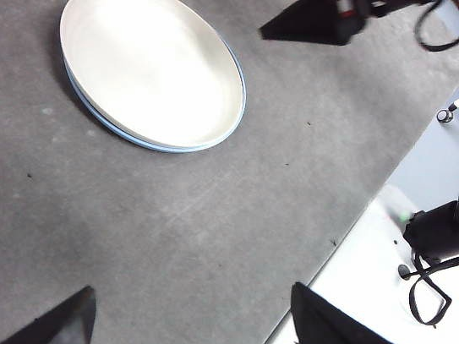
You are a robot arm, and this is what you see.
**Question:** Which way should I jog the tool to line it up with the white plate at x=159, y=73, left or right?
**Answer:** For the white plate, it's left.

**Question:** How far does the arm still need to advance before the fingertips are even with the white plate, in meters?
**Answer:** Around 0.350 m to go.

**Question:** Up or down in my own frame, to aim at the white plate?
**Answer:** In the picture, up.

